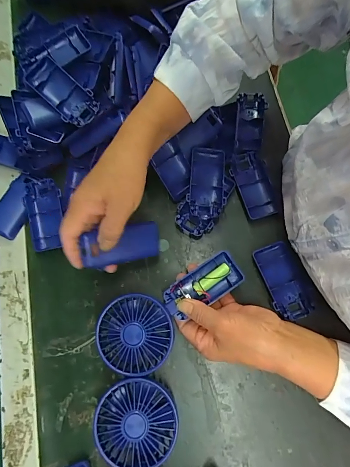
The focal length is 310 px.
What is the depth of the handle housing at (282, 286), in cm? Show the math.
Edge pixels: (268, 245), (299, 319)
Real span ≈ 10.2 cm
Apparent span = √((299 − 268)² + (319 − 245)²) = 80 px
Distance from the camera = focal length × real span / apparent span = 310 × 10.2 / 80 = 39.5 cm
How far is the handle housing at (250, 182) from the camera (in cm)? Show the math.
Edge pixels: (242, 153), (264, 218)
Real span ≈ 9.6 cm
Apparent span = √((264 − 242)² + (218 − 153)²) = 69 px
Distance from the camera = focal length × real span / apparent span = 310 × 9.6 / 69 = 43.1 cm
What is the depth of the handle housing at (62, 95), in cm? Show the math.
Edge pixels: (32, 66), (90, 120)
Real span ≈ 10.4 cm
Apparent span = √((90 − 32)² + (120 − 66)²) = 79 px
Distance from the camera = focal length × real span / apparent span = 310 × 10.4 / 79 = 40.8 cm
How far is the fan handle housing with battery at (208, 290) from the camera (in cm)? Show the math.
Edge pixels: (168, 310), (235, 264)
Real span ≈ 9.8 cm
Apparent span = √((235 − 168)² + (310 − 264)²) = 81 px
Distance from the camera = focal length × real span / apparent span = 310 × 9.8 / 81 = 37.5 cm
